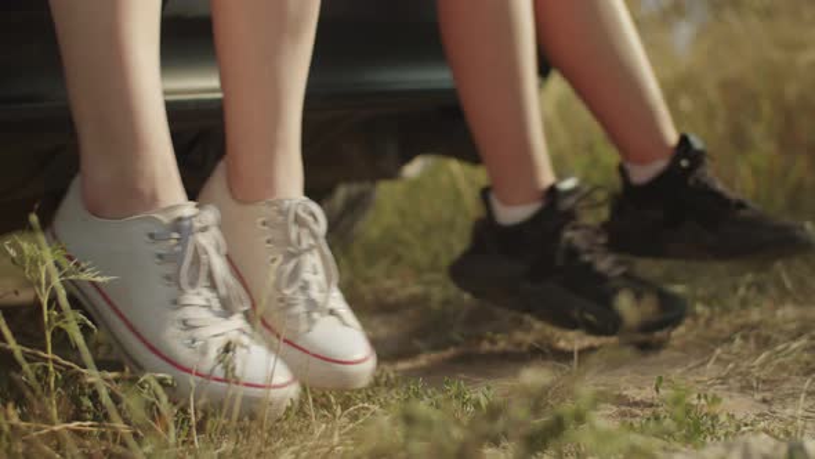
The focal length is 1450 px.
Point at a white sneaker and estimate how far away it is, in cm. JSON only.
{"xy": [173, 303], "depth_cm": 111.4}
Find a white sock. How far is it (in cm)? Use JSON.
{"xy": [513, 210], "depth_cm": 138.6}
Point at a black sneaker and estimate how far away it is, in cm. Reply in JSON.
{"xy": [561, 271], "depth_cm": 137.2}
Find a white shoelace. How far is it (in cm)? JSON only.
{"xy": [206, 281], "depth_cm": 113.4}
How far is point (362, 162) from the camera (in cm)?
154.1
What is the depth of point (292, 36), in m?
1.151
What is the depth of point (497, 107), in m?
1.348
